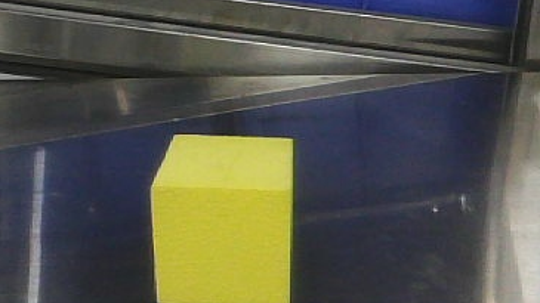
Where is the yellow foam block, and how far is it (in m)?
(222, 204), 0.307 m
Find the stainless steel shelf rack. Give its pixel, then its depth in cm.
(24, 92), 68.0 cm
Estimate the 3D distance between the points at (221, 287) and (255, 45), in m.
0.417
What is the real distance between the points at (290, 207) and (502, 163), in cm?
50.5
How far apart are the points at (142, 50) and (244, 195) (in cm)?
39.1
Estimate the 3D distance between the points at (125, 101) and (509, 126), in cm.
37.7
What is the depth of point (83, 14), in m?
0.689
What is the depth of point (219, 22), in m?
0.698
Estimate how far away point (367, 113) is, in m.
0.756
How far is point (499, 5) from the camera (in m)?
0.724
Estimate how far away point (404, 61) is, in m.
0.697
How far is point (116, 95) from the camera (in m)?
0.678
